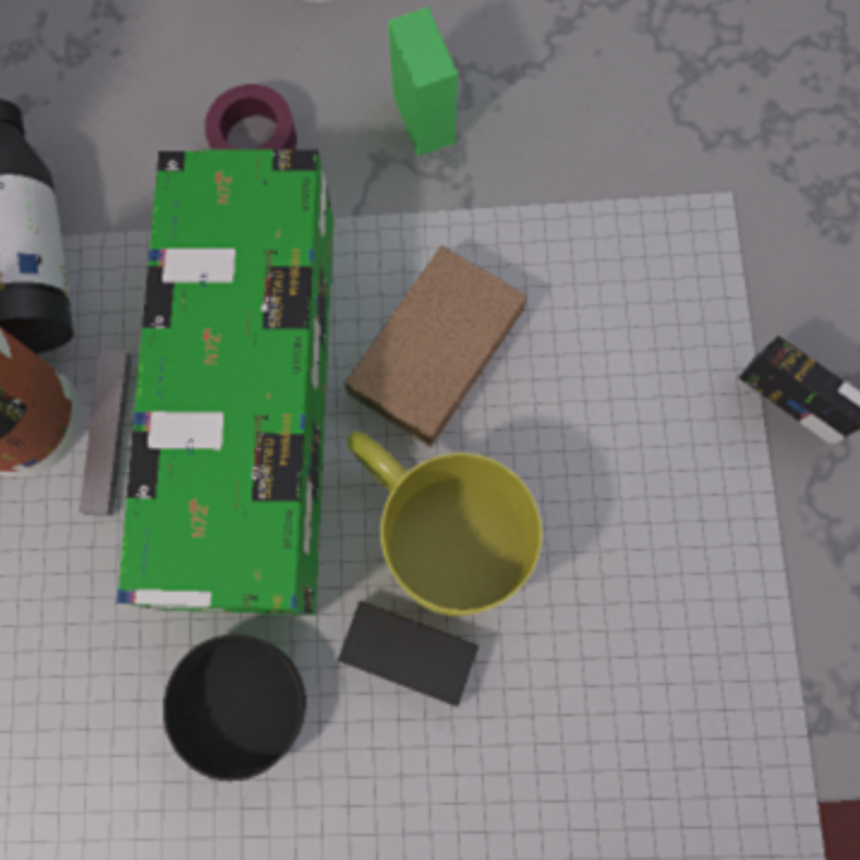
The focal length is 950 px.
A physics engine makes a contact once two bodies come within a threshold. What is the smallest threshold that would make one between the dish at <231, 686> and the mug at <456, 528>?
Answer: 6.4 cm.
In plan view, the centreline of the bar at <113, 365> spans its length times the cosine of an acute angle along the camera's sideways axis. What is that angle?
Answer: 88°.
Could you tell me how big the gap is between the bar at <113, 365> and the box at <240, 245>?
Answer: 2.9 cm.
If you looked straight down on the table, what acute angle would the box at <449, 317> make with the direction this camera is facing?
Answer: 34°.
